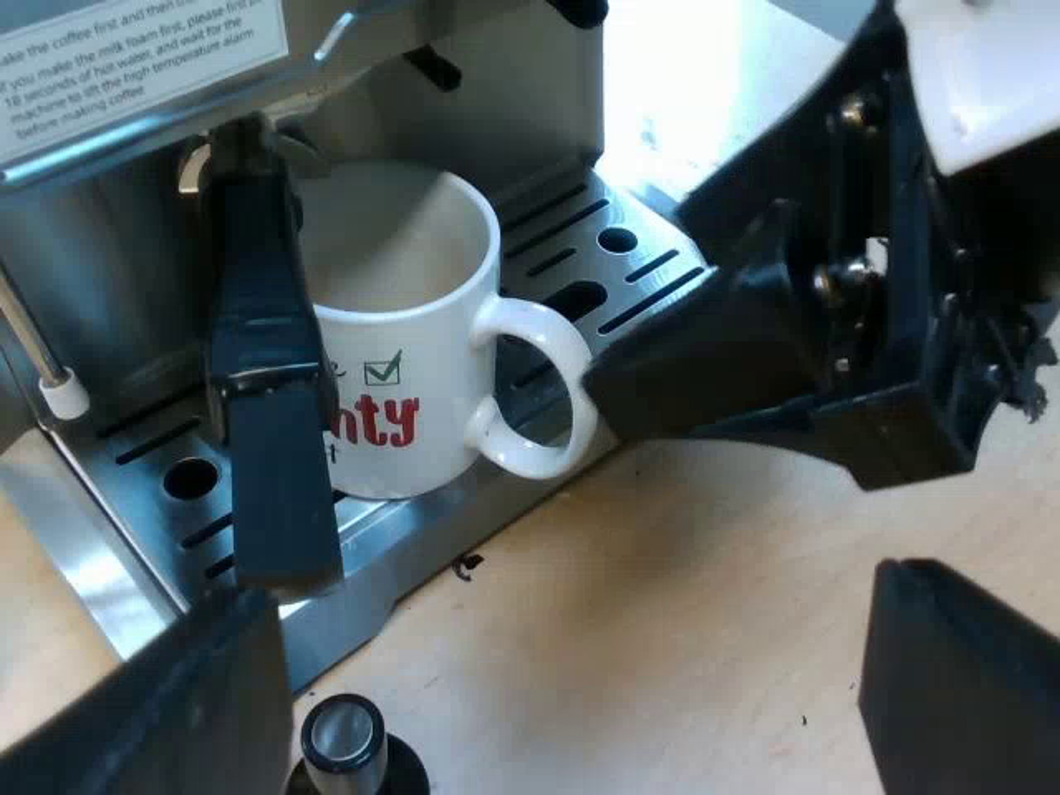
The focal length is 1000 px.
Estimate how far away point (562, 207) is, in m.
0.485
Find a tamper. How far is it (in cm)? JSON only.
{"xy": [343, 736], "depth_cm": 29.8}
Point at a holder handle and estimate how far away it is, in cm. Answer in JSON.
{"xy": [265, 398], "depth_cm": 21.7}
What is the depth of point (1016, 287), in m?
0.197
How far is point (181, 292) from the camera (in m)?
0.380
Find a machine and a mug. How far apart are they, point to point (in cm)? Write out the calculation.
Machine: at (497, 91), depth ≈ 44.0 cm
Mug: at (398, 315), depth ≈ 30.1 cm
Difference in the image plane ≈ 11.5 cm
Depth difference = 44.0 - 30.1 = 13.9 cm
Distance = sqrt(difference in the image plane^2 + depth difference^2) = sqrt(11.5^2 + 13.9^2) = 18.0 cm
